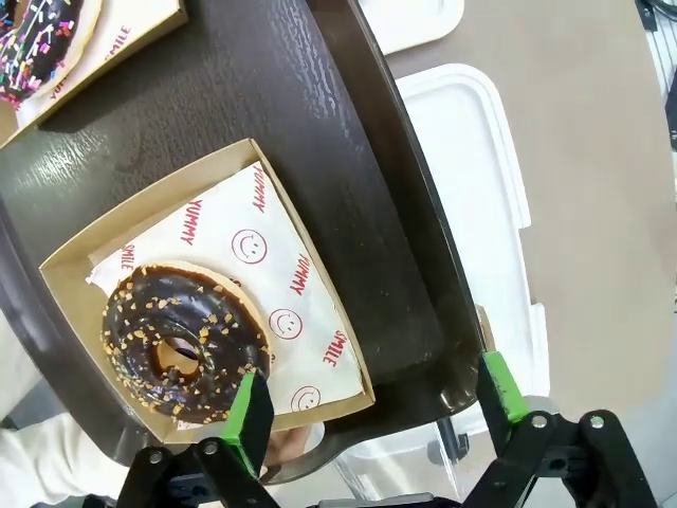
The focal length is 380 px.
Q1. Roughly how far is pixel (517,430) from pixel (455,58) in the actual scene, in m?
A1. 0.355

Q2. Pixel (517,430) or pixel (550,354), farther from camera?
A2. pixel (550,354)

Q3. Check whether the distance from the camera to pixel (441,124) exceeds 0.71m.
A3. No

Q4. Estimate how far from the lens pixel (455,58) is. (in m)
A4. 0.335

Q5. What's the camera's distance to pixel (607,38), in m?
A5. 0.302

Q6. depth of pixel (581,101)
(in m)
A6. 0.335

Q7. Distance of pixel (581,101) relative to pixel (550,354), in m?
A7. 0.323

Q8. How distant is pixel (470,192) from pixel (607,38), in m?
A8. 0.258

